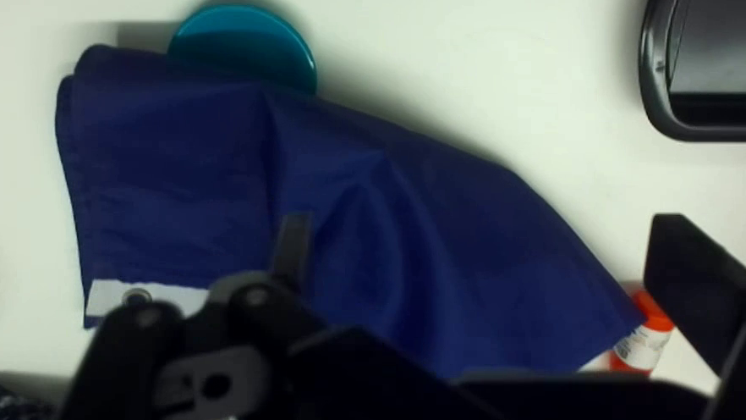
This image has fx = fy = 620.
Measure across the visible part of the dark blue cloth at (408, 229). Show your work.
Physical size ≈ 38.1 cm
Endpoints: (66, 183), (594, 255)
Size in the image = √((594 - 66)² + (255 - 183)²) = 533 px
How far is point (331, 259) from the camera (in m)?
0.387
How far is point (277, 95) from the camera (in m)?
0.373
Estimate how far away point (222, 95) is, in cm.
38.1
